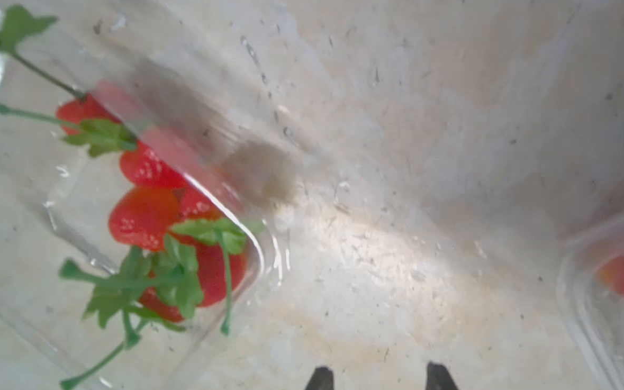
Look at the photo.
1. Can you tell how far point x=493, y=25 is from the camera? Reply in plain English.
From where the picture was taken, point x=493, y=25 is about 9.7 centimetres away.
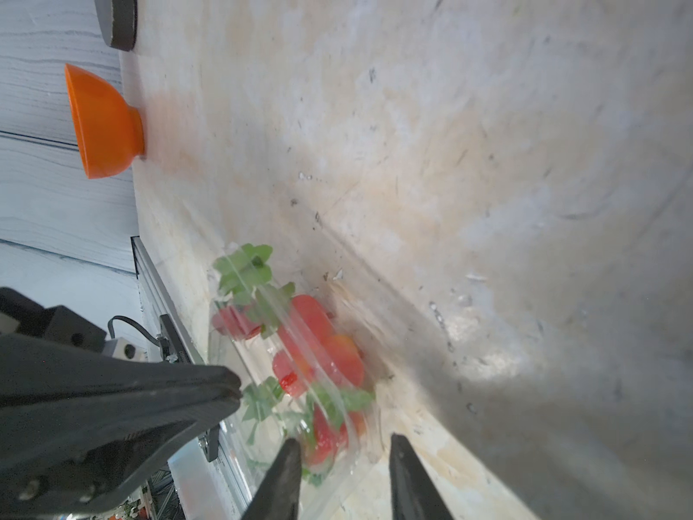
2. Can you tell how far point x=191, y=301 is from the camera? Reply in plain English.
From where the picture was taken, point x=191, y=301 is about 31.4 centimetres away.
